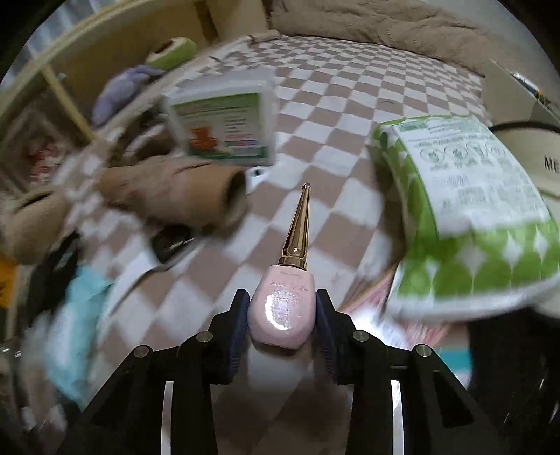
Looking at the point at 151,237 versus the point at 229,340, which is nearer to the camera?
the point at 229,340

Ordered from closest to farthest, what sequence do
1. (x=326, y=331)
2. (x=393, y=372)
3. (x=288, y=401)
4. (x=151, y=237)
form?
(x=393, y=372) < (x=326, y=331) < (x=288, y=401) < (x=151, y=237)

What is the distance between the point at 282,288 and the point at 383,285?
6.2cm

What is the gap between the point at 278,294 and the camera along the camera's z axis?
111 mm

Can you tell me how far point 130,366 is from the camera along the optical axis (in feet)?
0.173

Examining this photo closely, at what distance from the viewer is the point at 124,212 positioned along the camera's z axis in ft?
0.665

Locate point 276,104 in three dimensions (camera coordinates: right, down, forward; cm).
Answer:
(-0.8, -19.8, 27.0)

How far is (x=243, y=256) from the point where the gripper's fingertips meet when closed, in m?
0.053

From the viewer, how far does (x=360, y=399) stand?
4.9 cm

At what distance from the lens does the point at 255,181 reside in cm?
20.3

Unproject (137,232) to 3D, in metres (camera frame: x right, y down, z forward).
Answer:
(-0.148, -0.009, 0.186)

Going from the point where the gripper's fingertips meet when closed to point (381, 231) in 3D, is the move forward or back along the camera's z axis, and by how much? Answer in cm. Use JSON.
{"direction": "forward", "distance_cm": 2.2}

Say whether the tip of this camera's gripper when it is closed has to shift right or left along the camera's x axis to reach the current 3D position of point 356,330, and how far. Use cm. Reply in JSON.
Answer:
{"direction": "right", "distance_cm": 2.9}

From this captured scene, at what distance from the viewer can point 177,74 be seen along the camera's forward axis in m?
0.391

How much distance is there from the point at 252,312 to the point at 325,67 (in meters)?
0.450

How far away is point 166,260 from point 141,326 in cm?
6.3

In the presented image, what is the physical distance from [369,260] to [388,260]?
0.047 feet

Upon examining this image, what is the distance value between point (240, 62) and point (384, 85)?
34.8cm

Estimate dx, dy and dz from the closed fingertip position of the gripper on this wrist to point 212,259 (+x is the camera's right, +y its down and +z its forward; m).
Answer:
(-0.057, -0.022, 0.038)

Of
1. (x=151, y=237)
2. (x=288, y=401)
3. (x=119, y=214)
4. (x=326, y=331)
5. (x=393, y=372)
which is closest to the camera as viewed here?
(x=393, y=372)

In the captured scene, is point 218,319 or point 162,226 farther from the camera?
point 162,226

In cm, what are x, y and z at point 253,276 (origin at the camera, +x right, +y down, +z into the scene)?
(-2.1, 2.6, 15.6)

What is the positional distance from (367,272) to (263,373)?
0.317 ft

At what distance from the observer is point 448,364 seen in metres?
0.089

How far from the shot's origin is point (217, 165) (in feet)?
0.517

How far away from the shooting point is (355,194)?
17.3 cm

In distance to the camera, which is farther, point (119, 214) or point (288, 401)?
point (119, 214)
